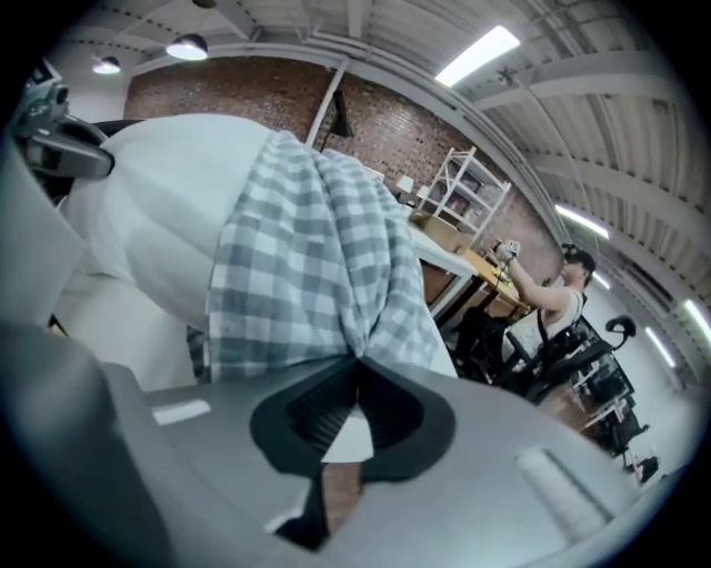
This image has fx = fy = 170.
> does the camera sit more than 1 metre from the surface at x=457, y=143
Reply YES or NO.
YES
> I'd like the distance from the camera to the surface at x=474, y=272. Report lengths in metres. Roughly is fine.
0.90 metres
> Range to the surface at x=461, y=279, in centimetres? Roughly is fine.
92 centimetres
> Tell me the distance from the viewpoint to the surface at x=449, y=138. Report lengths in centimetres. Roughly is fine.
211 centimetres
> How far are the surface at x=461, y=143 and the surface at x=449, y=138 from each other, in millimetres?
253 millimetres
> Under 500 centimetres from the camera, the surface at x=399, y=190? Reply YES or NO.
YES
